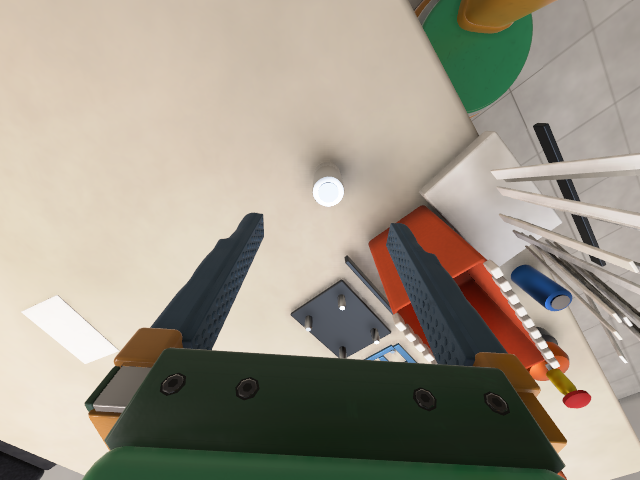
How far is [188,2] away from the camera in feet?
1.088

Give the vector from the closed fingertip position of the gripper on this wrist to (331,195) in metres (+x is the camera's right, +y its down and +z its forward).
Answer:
(0.011, -0.053, 0.180)

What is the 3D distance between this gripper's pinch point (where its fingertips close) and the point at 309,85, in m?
0.297

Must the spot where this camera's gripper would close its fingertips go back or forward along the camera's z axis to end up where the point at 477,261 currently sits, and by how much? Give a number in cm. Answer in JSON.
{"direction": "forward", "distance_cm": 10.9}

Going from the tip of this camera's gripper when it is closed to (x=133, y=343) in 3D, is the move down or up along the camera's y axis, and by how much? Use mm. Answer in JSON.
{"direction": "down", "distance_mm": 34}

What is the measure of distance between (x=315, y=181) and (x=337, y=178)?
3.0cm

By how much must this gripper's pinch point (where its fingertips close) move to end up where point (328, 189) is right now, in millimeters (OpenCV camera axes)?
(7, -61, 176)

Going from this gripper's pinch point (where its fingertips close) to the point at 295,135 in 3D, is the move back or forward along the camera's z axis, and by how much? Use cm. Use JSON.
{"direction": "forward", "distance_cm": 23.2}

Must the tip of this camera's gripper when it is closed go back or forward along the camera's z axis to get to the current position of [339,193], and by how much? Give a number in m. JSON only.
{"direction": "forward", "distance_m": 0.182}

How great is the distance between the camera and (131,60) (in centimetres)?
35.9

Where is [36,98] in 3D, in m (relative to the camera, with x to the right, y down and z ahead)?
(-0.420, -0.210, 0.381)

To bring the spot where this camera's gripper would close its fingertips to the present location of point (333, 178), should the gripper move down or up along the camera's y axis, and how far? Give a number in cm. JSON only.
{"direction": "up", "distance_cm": 7.5}

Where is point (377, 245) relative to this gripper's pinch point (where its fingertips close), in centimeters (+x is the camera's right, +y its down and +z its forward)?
(9.5, 1.6, 27.4)

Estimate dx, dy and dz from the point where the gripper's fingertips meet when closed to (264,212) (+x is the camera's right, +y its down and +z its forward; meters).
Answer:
(-0.102, -0.042, 0.287)

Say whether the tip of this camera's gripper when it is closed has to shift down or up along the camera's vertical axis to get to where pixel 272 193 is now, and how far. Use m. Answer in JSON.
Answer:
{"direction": "up", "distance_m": 0.073}

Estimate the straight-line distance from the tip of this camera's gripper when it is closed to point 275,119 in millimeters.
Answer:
292

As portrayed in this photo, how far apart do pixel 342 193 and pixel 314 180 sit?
0.045 m

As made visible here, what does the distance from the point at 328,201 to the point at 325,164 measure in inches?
3.21

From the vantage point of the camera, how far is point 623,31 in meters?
0.927

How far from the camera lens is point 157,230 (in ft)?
1.549
